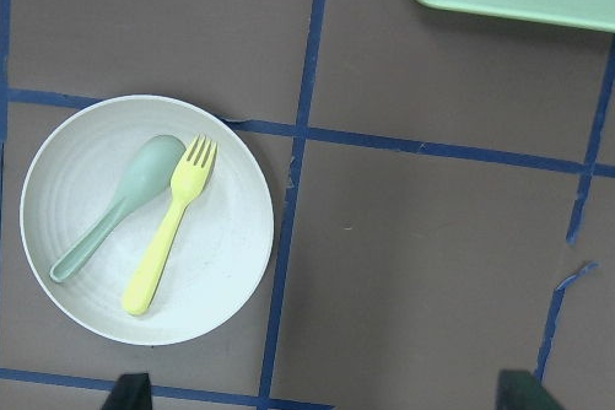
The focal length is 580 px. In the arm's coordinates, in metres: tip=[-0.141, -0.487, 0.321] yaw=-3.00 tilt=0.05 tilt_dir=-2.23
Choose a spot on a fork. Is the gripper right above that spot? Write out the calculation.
Fork: pixel (167, 231)
Where the gripper would land: (290, 228)
Gap right in the picture ≈ -0.099 m
Gap up in the picture ≈ 0.001 m
Picture right, in the arm's axes = (cos(yaw), sin(yaw)) = (cos(-3.00), sin(-3.00)) = (-0.990, -0.141)
Picture up, in the arm's axes = (-sin(yaw), cos(yaw)) = (0.141, -0.990)
Move = gap right × picture right + gap up × picture up = -0.099 × (-0.990, -0.141) + 0.001 × (0.141, -0.990) = (0.098, 0.013) m
Goal = tip + move = (-0.141, -0.487) + (0.098, 0.013) = (-0.043, -0.474) m
Length of the move = √(0.098² + 0.013²) = 0.099 m
Lined up (within 0.02 m)? 0.099 ≥ 0.02, so no
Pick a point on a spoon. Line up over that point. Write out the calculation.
Spoon: pixel (118, 206)
Where the gripper would land: (290, 228)
Gap right in the picture ≈ -0.136 m
Gap up in the picture ≈ 0.022 m
Picture right, in the arm's axes = (cos(yaw), sin(yaw)) = (cos(-3.00), sin(-3.00)) = (-0.990, -0.141)
Picture up, in the arm's axes = (-sin(yaw), cos(yaw)) = (0.141, -0.990)
Move = gap right × picture right + gap up × picture up = -0.136 × (-0.990, -0.141) + 0.022 × (0.141, -0.990) = (0.138, -0.003) m
Goal = tip + move = (-0.141, -0.487) + (0.138, -0.003) = (-0.003, -0.490) m
Length of the move = √(0.138² + (-0.003)²) = 0.138 m
Lined up before the move (within 0.02 m)? 0.138 ≥ 0.02, so no
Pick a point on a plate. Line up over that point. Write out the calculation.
Plate: pixel (224, 243)
Where the gripper would land: (290, 228)
Gap right in the picture ≈ -0.055 m
Gap up in the picture ≈ -0.011 m
Picture right, in the arm's axes = (cos(yaw), sin(yaw)) = (cos(-3.00), sin(-3.00)) = (-0.990, -0.141)
Picture up, in the arm's axes = (-sin(yaw), cos(yaw)) = (0.141, -0.990)
Move = gap right × picture right + gap up × picture up = -0.055 × (-0.990, -0.141) + (-0.011) × (0.141, -0.990) = (0.053, 0.019) m
Goal = tip + move = (-0.141, -0.487) + (0.053, 0.019) = (-0.088, -0.468) m
Length of the move = √(0.053² + 0.019²) = 0.056 m
Lined up before the move (within 0.02 m)? 0.056 ≥ 0.02, so no
